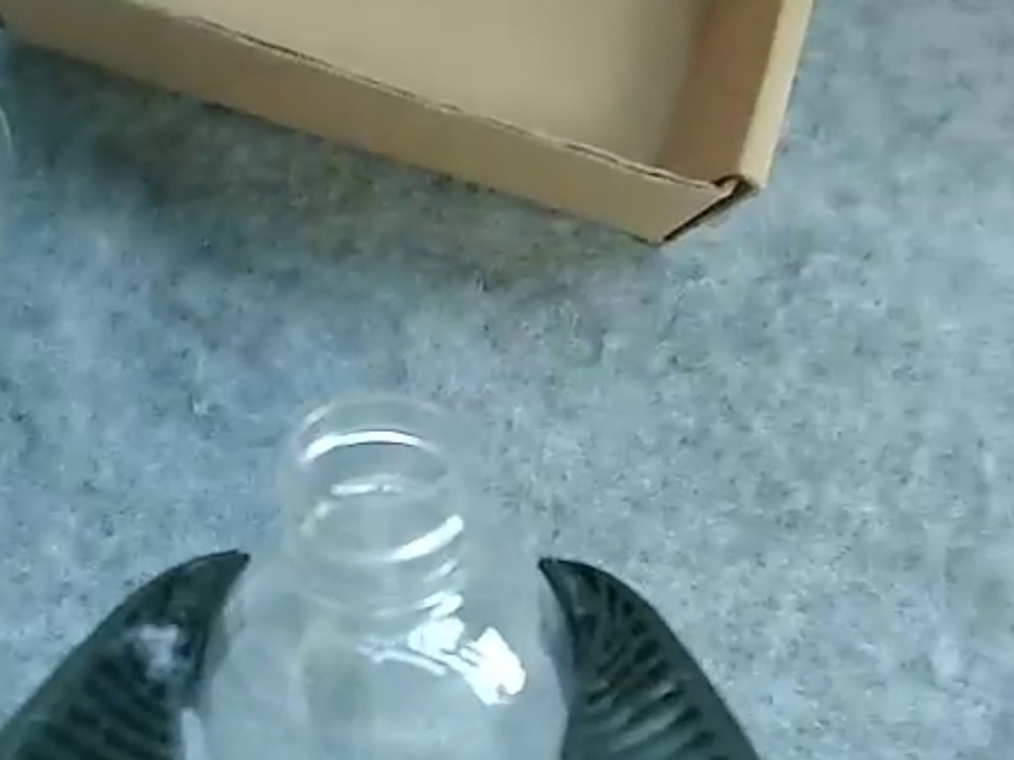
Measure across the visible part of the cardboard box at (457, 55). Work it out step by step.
Real span ≈ 14.3 cm
Edge pixels: (73, 55), (798, 55)
Span in pixels = 798 - 73 = 725 px
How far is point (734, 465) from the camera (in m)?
0.216
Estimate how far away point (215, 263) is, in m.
0.207
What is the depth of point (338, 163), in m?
0.213
